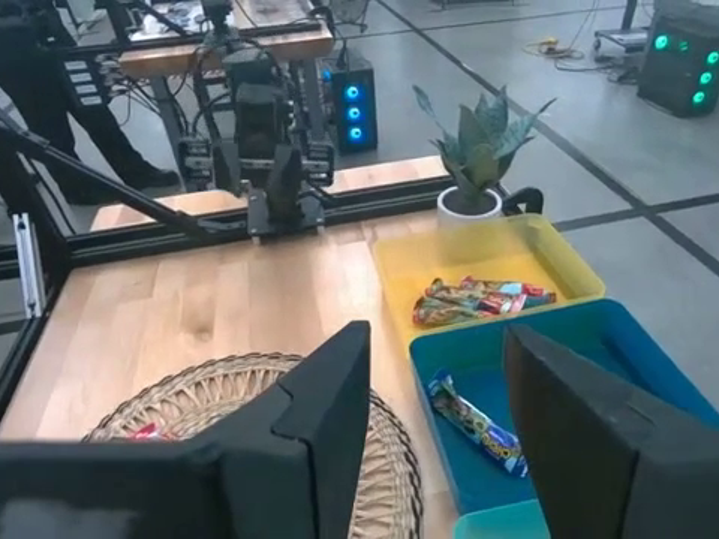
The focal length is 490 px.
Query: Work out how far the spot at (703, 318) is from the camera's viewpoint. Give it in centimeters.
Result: Around 170.5 cm.
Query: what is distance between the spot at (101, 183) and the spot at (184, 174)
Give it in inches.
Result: Around 7.5 in.
